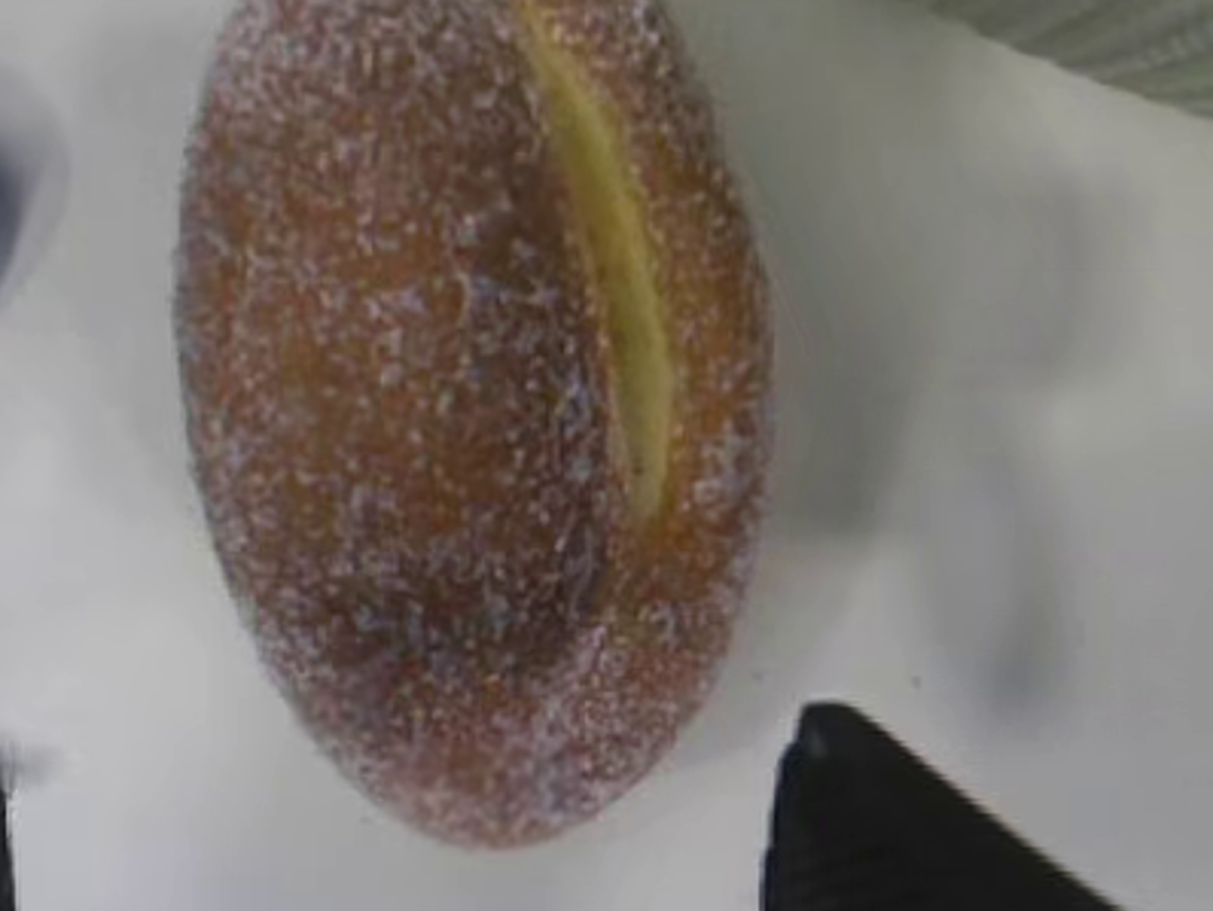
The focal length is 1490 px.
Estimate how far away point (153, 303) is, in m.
0.206
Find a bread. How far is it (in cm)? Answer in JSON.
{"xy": [480, 345], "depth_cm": 13.9}
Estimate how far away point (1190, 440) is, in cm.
19.0
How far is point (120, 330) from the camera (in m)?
0.206
